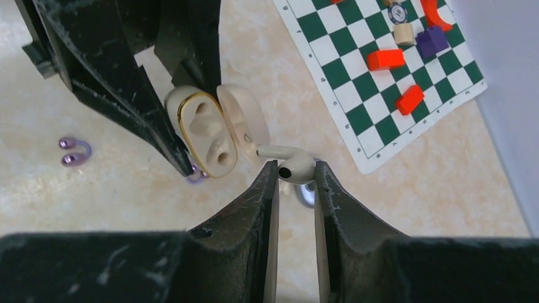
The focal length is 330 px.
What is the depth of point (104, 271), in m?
0.031
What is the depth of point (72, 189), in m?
0.324
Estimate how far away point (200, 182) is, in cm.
37.7
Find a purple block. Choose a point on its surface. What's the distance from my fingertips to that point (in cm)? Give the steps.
Where the fingertips would meet: pixel (298, 167), depth ≈ 14.9 cm
Purple block: pixel (432, 44), depth ≈ 53.1 cm
Forward = object depth - fingertip depth = 53.1 - 14.9 = 38.2 cm
Right of the fingertips ≈ 20.5 cm
Down from the fingertips ≈ -14.4 cm
Total distance = √(forward² + right² + down²) = √(38.2² + 20.5² + (-14.4)²) = 45.7 cm
